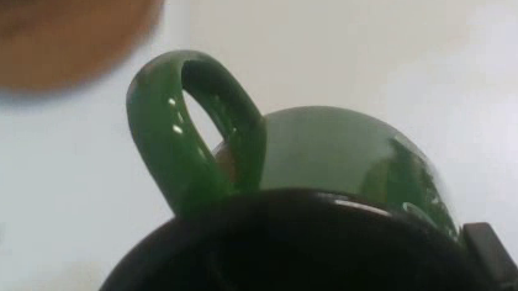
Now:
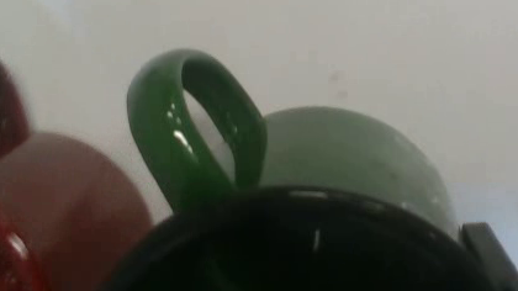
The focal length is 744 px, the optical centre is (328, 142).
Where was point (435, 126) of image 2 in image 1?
out of view
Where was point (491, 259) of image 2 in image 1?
on the gripper
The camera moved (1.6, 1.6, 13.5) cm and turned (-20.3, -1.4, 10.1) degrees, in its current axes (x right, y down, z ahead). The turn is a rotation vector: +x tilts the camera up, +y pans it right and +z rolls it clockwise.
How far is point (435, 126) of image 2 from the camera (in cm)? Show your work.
In image 1: out of view, so can't triangulate
Depth by eye ≈ 26.3 cm
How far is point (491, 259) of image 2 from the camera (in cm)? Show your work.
In image 1: it moves with the camera, so can't triangulate
Depth by eye ≈ 15.6 cm
